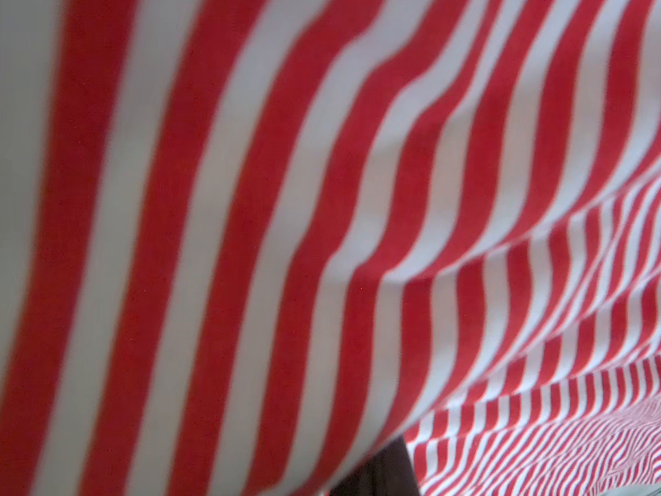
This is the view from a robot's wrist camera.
Query: what is distance of pixel (474,404) to the camera
(A) 5 in
(B) 7 in
Result: (A)
Query: What's the depth of pixel (319,468) in this frame? Round it.
Result: 3 in.
Query: dist pixel (373,395) to pixel (450,494)?
(A) 4 in
(B) 17 in
(C) 7 in
(D) 11 in
Result: (A)
Query: Looking at this photo, what's the depth of pixel (450,494)?
(A) 10 in
(B) 4 in
(C) 2 in
(D) 6 in
Result: (D)
Query: Is pixel (148,482) further away from the camera than pixel (578,441)?
(A) Yes
(B) No
Result: (B)
